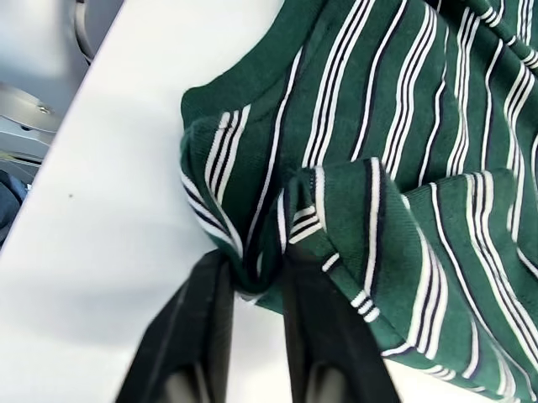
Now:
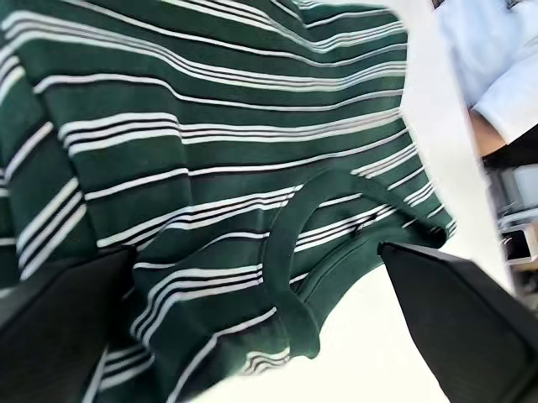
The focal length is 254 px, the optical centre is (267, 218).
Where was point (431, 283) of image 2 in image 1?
on the gripper
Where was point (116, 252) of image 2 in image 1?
on the gripper
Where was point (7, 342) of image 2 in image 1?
on the gripper
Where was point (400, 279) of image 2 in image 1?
on the gripper
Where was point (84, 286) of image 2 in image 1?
on the gripper
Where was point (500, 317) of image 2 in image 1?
on the gripper
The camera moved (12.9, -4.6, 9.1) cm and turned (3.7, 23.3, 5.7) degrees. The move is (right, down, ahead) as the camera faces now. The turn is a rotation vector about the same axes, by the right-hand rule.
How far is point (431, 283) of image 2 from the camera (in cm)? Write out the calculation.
In image 1: it moves with the camera, so can't triangulate
Depth by eye ≈ 7.0 cm
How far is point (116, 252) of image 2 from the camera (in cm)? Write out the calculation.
In image 1: it moves with the camera, so can't triangulate
Depth by eye ≈ 7.8 cm
